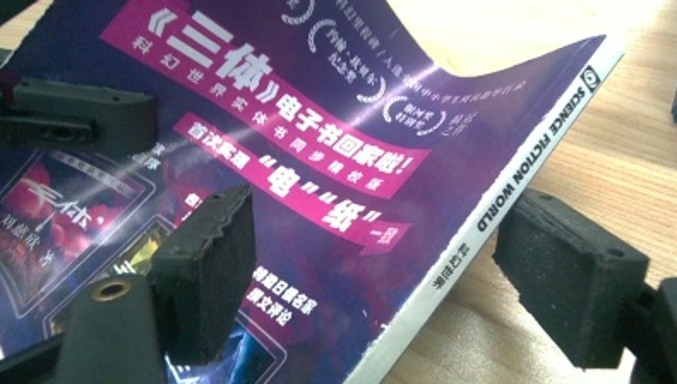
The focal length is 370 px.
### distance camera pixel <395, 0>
0.222 m.

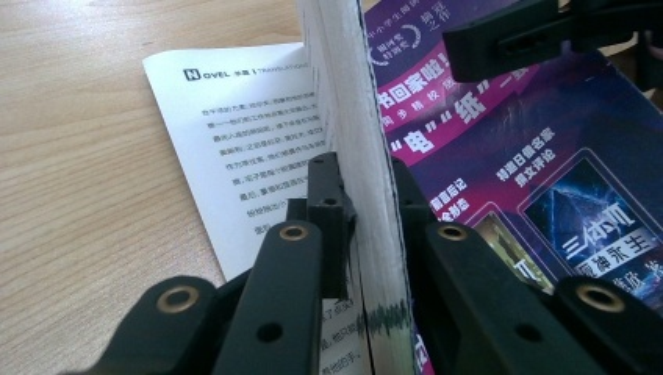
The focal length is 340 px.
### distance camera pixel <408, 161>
0.152 m.

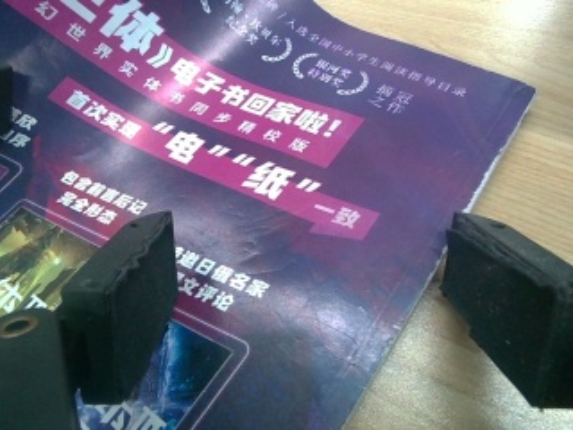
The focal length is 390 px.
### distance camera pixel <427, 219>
0.107 m.

